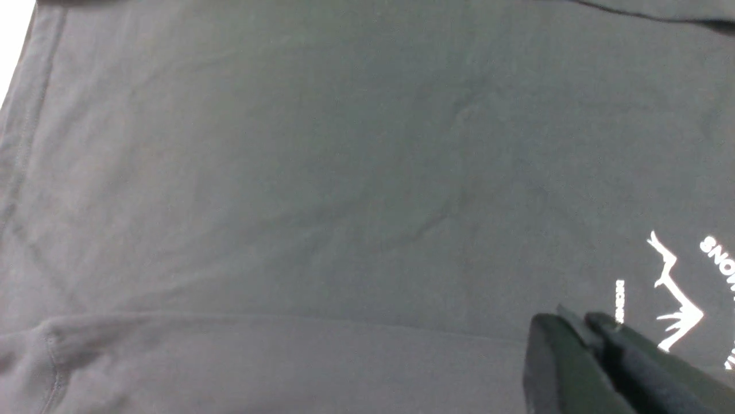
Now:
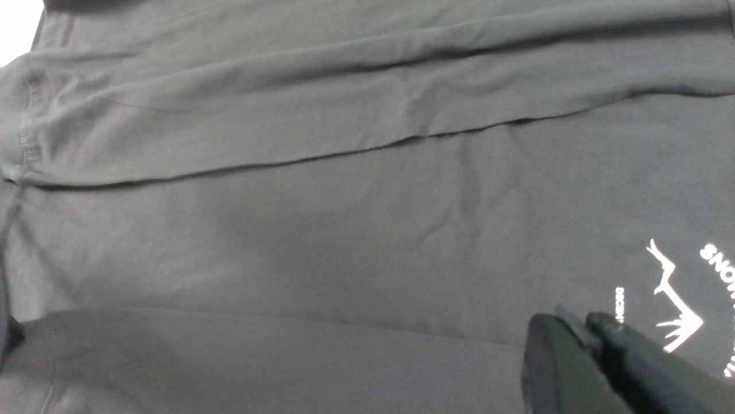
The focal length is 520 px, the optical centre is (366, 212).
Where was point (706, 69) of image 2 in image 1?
[708, 57]
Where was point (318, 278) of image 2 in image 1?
[316, 274]
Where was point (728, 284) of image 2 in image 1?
[727, 276]
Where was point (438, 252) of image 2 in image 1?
[437, 247]
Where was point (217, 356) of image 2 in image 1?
[216, 353]
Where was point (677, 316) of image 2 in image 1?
[678, 309]
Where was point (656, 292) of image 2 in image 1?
[656, 285]
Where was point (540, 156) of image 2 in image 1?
[539, 147]
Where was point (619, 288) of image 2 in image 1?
[619, 281]
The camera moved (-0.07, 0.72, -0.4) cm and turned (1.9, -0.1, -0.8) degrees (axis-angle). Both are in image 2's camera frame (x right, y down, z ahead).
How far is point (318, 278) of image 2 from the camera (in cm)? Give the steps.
Same point in image 1: (316, 274)
Lens distortion: small
Corrected for the turn = (316, 274) rotated by (-1.9, 0.1, 0.8) degrees = (316, 291)
Disparity in y = 291 - 278 = 13 px
Pixels from centre = 291 - 212 = 79 px
Depth = (focal length * move down - pixels from centre * move ahead) / disparity = (520 * 0.72 - 79 * (-0.4)) / 13 = (374.4 - (-31.6)) / 13 = 406 / 13 = 31.2 cm
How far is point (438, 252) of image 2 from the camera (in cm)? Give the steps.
Same point in image 1: (437, 247)
Lens distortion: small
Corrected for the turn = (437, 247) rotated by (-1.9, 0.1, 0.8) degrees = (438, 265)
Disparity in y = 265 - 252 = 13 px
Pixels from centre = 265 - 212 = 53 px
Depth = (focal length * move down - pixels from centre * move ahead) / disparity = (520 * 0.72 - 53 * (-0.4)) / 13 = (374.4 - (-21.2)) / 13 = 395.6 / 13 = 30.4 cm
